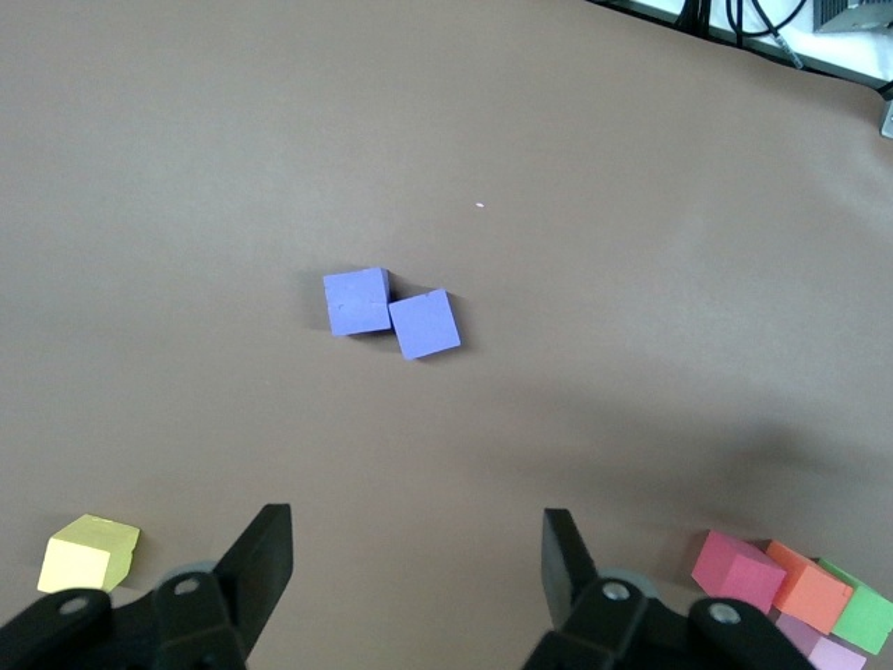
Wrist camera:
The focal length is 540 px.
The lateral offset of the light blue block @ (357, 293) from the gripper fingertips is 83 millimeters left.
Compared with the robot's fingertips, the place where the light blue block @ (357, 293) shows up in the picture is higher.
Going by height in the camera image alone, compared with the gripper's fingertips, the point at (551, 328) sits higher.
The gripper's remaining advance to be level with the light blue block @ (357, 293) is 381 millimeters.
